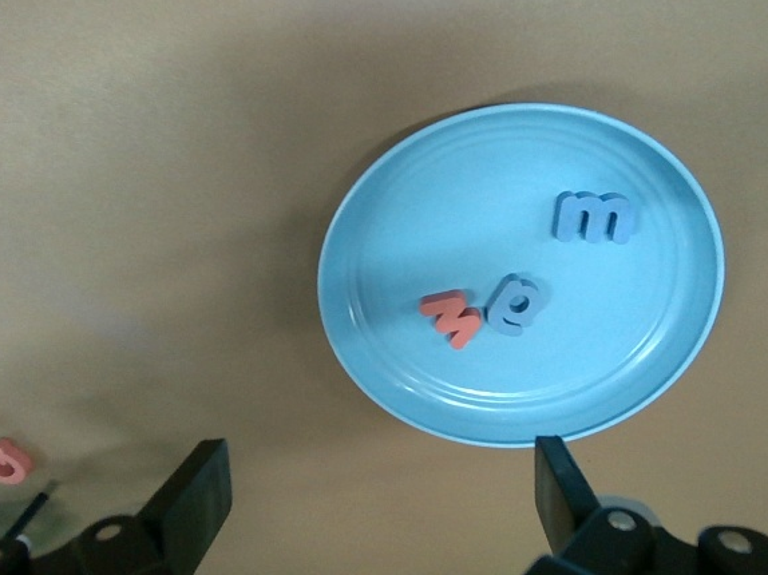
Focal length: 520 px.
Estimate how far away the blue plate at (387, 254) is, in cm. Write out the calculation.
Actual size ≈ 19.4 cm
Opposite edges: (320, 309), (722, 240)
Size in pixels = √((722 − 320)² + (309 − 240)²) = 408 px
Depth = focal length × actual size ÷ size in pixels = 520 × 19.4 ÷ 408 = 24.7 cm
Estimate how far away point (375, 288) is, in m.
0.280
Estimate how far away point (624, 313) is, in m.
0.278
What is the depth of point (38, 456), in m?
0.373
